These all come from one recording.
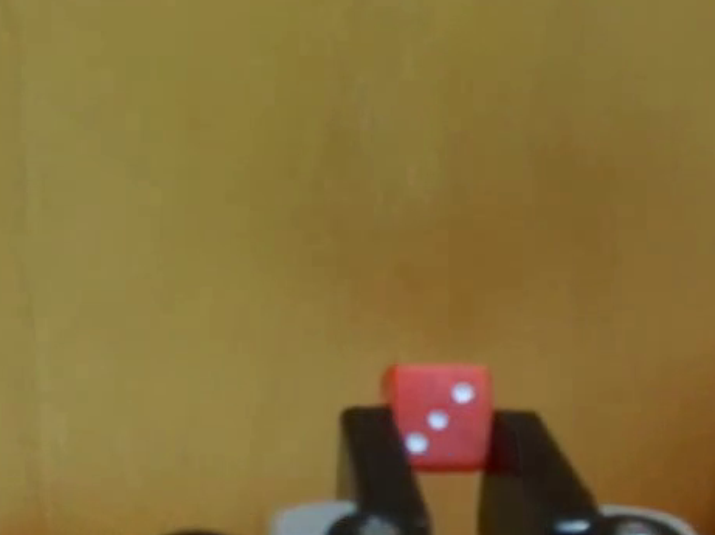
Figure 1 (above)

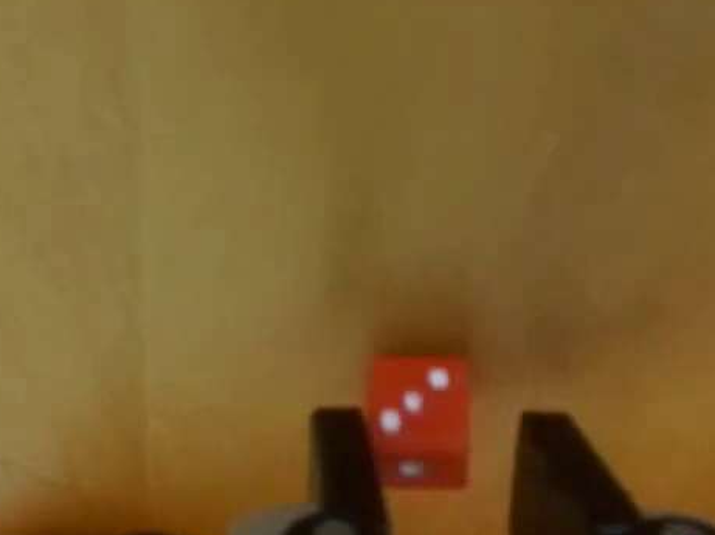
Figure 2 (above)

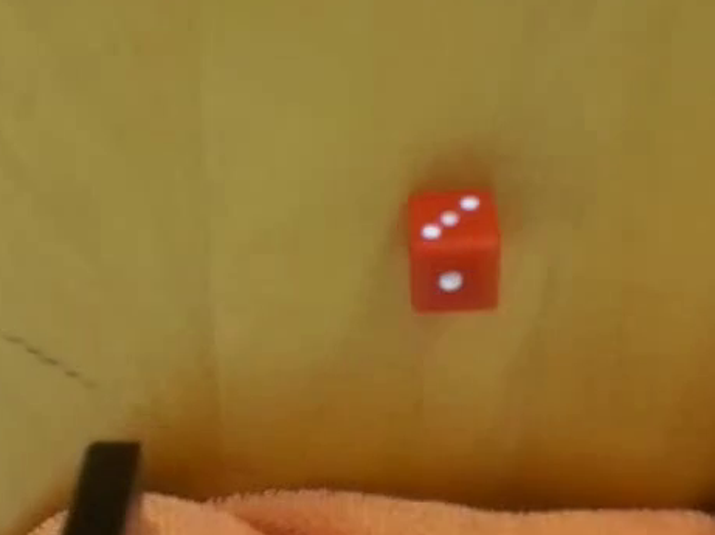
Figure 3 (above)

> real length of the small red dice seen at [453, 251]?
2.3 centimetres
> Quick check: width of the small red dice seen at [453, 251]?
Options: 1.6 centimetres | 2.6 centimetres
1.6 centimetres
